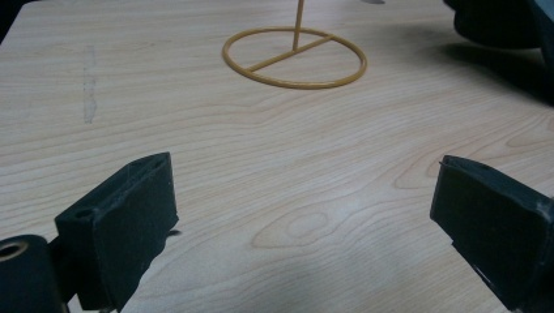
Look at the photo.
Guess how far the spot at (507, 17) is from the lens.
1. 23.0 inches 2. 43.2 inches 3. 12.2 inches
3. 12.2 inches
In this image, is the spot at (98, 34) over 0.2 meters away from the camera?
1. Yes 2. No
1. Yes
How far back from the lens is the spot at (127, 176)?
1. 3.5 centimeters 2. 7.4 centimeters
2. 7.4 centimeters
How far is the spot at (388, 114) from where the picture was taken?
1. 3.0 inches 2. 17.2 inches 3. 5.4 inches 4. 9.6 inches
4. 9.6 inches
